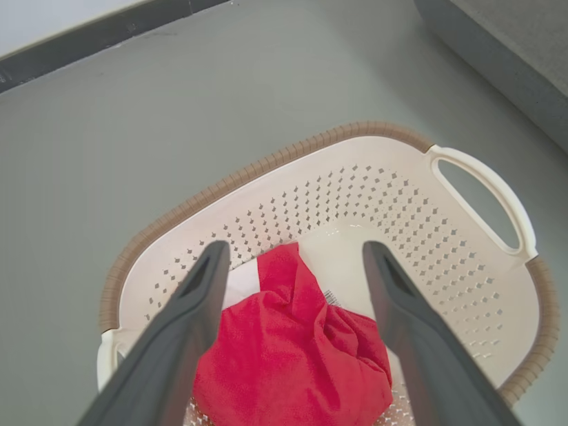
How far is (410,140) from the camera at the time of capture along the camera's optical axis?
0.951 feet

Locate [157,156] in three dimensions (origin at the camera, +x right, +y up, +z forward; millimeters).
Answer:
(-182, 82, 495)

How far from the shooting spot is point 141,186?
18.65 inches

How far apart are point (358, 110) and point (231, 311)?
360 mm

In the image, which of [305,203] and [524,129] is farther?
[524,129]

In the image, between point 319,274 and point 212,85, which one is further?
point 212,85

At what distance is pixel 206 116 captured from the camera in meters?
0.522

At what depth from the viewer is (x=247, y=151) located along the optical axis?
1.621 feet

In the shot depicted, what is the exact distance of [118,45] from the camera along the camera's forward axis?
1.945 ft

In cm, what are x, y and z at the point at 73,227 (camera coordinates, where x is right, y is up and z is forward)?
(-27.7, -1.9, 45.0)

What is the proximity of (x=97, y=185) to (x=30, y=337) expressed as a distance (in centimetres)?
20.7

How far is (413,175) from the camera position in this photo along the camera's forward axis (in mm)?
312

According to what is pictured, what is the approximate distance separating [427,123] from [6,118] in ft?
2.142

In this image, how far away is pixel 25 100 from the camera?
1.794ft

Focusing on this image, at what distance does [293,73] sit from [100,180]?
1.108 ft

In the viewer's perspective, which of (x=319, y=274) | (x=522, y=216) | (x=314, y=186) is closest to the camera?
(x=522, y=216)

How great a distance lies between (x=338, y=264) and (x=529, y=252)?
0.206 m

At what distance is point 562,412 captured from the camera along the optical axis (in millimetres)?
332

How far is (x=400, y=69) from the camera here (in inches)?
21.84

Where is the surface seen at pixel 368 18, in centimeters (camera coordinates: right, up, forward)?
(15.5, 35.7, 61.0)

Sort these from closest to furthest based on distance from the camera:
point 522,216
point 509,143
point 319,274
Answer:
point 522,216, point 319,274, point 509,143

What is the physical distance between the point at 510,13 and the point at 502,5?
1.4 centimetres

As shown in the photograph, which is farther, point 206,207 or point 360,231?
point 360,231
